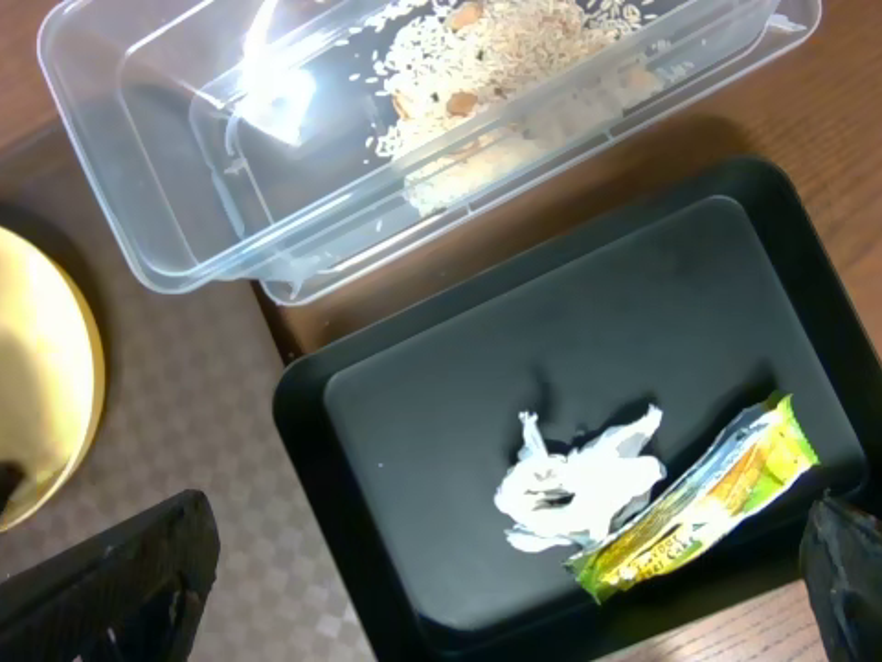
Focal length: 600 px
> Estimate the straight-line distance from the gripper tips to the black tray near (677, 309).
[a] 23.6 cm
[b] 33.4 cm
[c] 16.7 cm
a
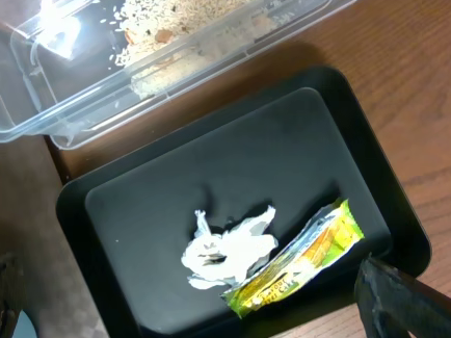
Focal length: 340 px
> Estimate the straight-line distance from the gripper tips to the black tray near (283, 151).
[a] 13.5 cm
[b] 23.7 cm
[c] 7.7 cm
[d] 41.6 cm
b
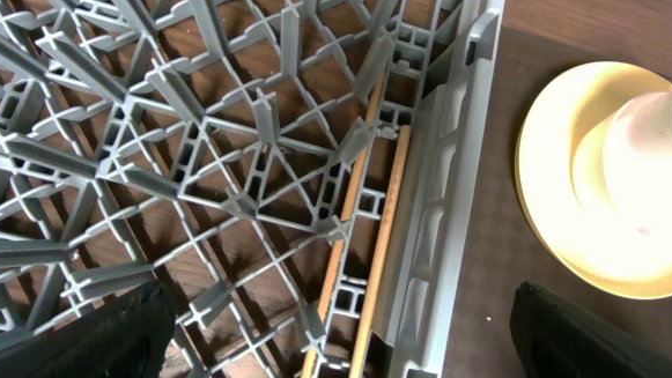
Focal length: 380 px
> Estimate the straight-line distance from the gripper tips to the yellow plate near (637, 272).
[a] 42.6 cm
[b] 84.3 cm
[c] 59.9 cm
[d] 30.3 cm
d
